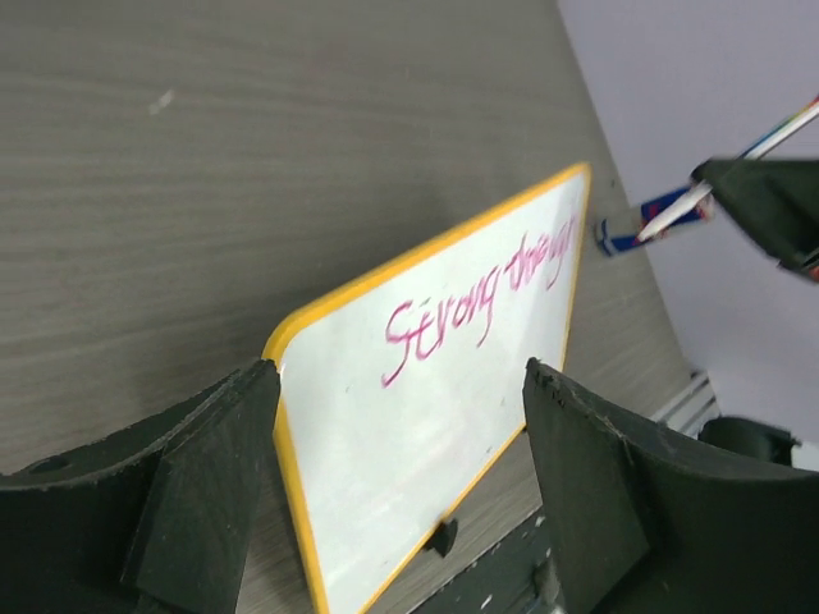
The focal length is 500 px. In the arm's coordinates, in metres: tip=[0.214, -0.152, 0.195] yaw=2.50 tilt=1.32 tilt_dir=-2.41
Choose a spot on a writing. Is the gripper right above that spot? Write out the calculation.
Writing: pixel (422, 326)
Going straight down, the gripper lands at: (297, 404)
Error right in the picture ≈ 0.068 m
Error up in the picture ≈ 0.048 m
Picture right, in the arm's axes = (cos(yaw), sin(yaw)) = (cos(2.50), sin(2.50)) = (-0.801, 0.598)
Picture up, in the arm's axes = (-sin(yaw), cos(yaw)) = (-0.598, -0.801)
Move = error right * picture right + error up * picture up = 0.068 * (-0.801, 0.598) + 0.048 * (-0.598, -0.801) = (-0.083, 0.002) m
Target = tip + move = (0.214, -0.152) + (-0.083, 0.002) = (0.131, -0.150) m
Length of the move = sqrt((-0.083)^2 + 0.002^2) = 0.083 m
Lined up (within 0.02 m)? 0.083 >= 0.02, so no
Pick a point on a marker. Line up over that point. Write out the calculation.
Marker: pixel (675, 211)
Going straight down, the gripper lands at: (297, 404)
Error right in the picture ≈ 0.219 m
Error up in the picture ≈ 0.139 m
Picture right, in the arm's axes = (cos(yaw), sin(yaw)) = (cos(2.50), sin(2.50)) = (-0.801, 0.598)
Picture up, in the arm's axes = (-sin(yaw), cos(yaw)) = (-0.598, -0.801)
Move = error right * picture right + error up * picture up = 0.219 * (-0.801, 0.598) + 0.139 * (-0.598, -0.801) = (-0.259, 0.020) m
Target = tip + move = (0.214, -0.152) + (-0.259, 0.020) = (-0.045, -0.132) m
Length of the move = sqrt((-0.259)^2 + 0.020^2) = 0.260 m
Lined up to begin with (within 0.02 m)? 0.260 >= 0.02, so no
